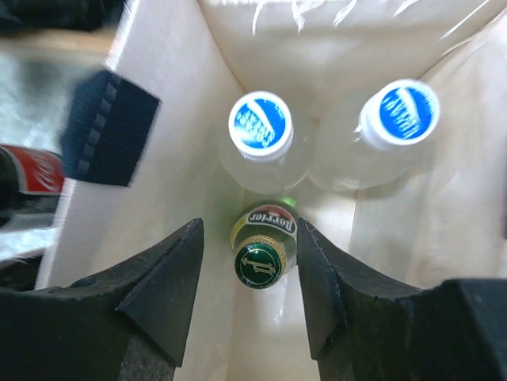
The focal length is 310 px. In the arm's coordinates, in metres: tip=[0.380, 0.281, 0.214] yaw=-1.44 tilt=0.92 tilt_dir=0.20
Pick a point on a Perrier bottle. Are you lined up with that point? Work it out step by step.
Perrier bottle: at (266, 216)
Where the gripper would land if it went straight down: (263, 219)
Error right in the image: about 0.001 m
Error up in the image: about 0.002 m
Image right, in the arm's axes = (cos(yaw), sin(yaw)) = (cos(-1.44), sin(-1.44)) = (0.130, -0.991)
Image up, in the arm's axes = (-sin(yaw), cos(yaw)) = (0.991, 0.130)
Move = error right * image right + error up * image up = 0.001 * (0.130, -0.991) + 0.002 * (0.991, 0.130) = (0.002, -0.001) m
Goal = tip + move = (0.380, 0.281) + (0.002, -0.001) = (0.382, 0.280) m
Length of the move = sqrt(0.002^2 + (-0.001)^2) = 0.002 m
Lined up (within 0.02 m)? 0.002 < 0.02, so yes
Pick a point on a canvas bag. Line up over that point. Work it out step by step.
Canvas bag: at (192, 53)
Where the gripper would land if it went straight down: (263, 219)
Error right in the image: about -0.024 m
Error up in the image: about 0.080 m
Image right, in the arm's axes = (cos(yaw), sin(yaw)) = (cos(-1.44), sin(-1.44)) = (0.130, -0.991)
Image up, in the arm's axes = (-sin(yaw), cos(yaw)) = (0.991, 0.130)
Move = error right * image right + error up * image up = -0.024 * (0.130, -0.991) + 0.080 * (0.991, 0.130) = (0.076, 0.034) m
Goal = tip + move = (0.380, 0.281) + (0.076, 0.034) = (0.456, 0.315) m
Length of the move = sqrt(0.076^2 + 0.034^2) = 0.083 m
Lined up to begin with (within 0.02 m)? 0.083 >= 0.02, so no
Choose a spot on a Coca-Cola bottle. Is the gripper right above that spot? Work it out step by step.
Coca-Cola bottle: at (32, 176)
Where the gripper would land if it went straight down: (263, 219)
Error right in the image: about -0.151 m
Error up in the image: about 0.030 m
Image right, in the arm's axes = (cos(yaw), sin(yaw)) = (cos(-1.44), sin(-1.44)) = (0.130, -0.991)
Image up, in the arm's axes = (-sin(yaw), cos(yaw)) = (0.991, 0.130)
Move = error right * image right + error up * image up = -0.151 * (0.130, -0.991) + 0.030 * (0.991, 0.130) = (0.010, 0.154) m
Goal = tip + move = (0.380, 0.281) + (0.010, 0.154) = (0.390, 0.435) m
Length of the move = sqrt(0.010^2 + 0.154^2) = 0.154 m
Lined up (within 0.02 m)? 0.154 >= 0.02, so no
